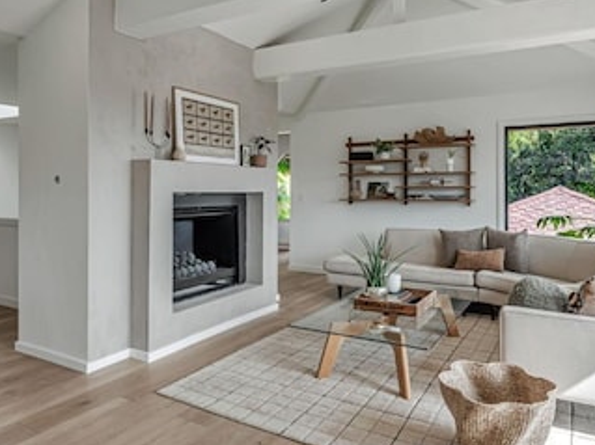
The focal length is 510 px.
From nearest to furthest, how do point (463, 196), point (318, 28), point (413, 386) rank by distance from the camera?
point (413, 386) < point (318, 28) < point (463, 196)

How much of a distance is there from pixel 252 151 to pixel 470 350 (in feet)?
8.74

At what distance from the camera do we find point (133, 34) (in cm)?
353

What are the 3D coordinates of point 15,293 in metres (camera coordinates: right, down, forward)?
(-3.00, 0.75, 5.21)

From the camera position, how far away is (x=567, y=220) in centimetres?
556

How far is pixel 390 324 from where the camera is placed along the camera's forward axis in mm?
3392

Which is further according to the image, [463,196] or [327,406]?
[463,196]

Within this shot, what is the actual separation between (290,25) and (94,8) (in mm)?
2301

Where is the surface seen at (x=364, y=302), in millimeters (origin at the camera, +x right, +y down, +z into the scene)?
(443, 541, 3551)

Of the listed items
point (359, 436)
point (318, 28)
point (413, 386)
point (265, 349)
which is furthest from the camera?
point (318, 28)

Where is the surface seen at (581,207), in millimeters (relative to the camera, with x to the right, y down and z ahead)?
(3202, -187, 6051)

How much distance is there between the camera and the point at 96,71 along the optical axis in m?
3.33

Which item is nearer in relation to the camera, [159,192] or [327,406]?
[327,406]

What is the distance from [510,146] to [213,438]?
5.17 metres

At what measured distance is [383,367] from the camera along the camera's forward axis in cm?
363

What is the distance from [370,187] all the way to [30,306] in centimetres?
454

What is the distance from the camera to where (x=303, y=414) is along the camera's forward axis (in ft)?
9.45

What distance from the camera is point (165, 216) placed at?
148 inches

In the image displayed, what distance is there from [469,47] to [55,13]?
3139 mm

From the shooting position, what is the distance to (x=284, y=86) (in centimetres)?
686

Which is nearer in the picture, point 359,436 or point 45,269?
point 359,436

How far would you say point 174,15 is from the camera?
10.3ft

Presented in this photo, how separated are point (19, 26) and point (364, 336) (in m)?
3.27
